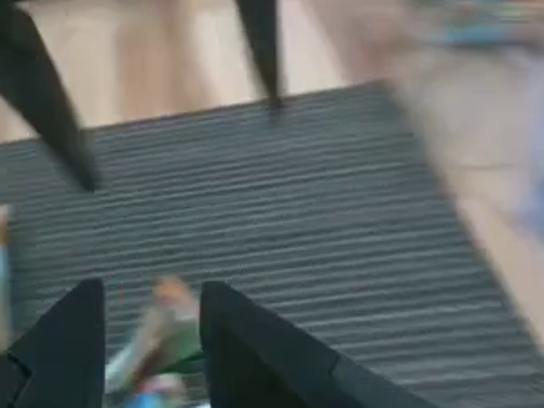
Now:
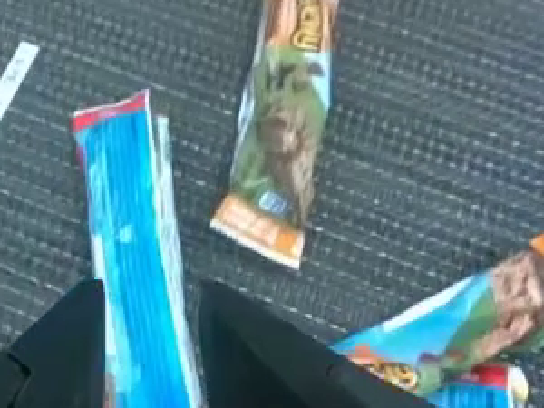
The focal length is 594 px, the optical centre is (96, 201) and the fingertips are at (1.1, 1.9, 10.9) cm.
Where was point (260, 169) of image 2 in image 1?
out of view
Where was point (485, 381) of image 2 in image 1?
[143, 393]
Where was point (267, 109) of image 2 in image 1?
out of view
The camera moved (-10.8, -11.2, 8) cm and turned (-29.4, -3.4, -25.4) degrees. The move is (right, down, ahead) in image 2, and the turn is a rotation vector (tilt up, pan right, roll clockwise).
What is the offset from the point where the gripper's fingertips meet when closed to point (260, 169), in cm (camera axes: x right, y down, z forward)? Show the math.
In image 1: out of view, so can't triangulate
Depth ≈ 23.4 cm
Right of the camera = (x − centre x) × depth / focal length = (260 − 96) × 23.4 / 594 = 6.5 cm
Down from the camera = (y − centre y) × depth / focal length = (169 − 201) × 23.4 / 594 = -1.3 cm
Offset = (right, down, depth) − fingertips = (6.5, -1.3, 23.4) − (1.1, 1.9, 10.9) = (5.4, -3.2, 12.5) cm
Would the fingertips close on that exact spot? no
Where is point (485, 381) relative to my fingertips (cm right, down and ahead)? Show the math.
In image 1: (143, 393)
Lens distortion: small
Without the rotation = (143, 393) rotated by (29.4, 3.4, 25.4) degrees = (158, 100)
Disparity in x = 158 − 485 = -327 px
Pixels from centre = 158 − 96 = 62 px
Depth = (focal length × move right − pixels from centre × move ahead) / disparity = (594 × (-10.8) − 62 × 8) / (-327) = (-6415.2 − 496) / (-327) = -6911.2 / (-327) = 21.1 cm
Right of the camera ≈ 14.0 cm
Down from the camera ≈ 6.5 cm
Offset = (right, down, depth) − fingertips = (14.0, 6.5, 21.1) − (1.1, 1.9, 10.9) = (12.9, 4.6, 10.2) cm
Would the fingertips close on that exact spot? no
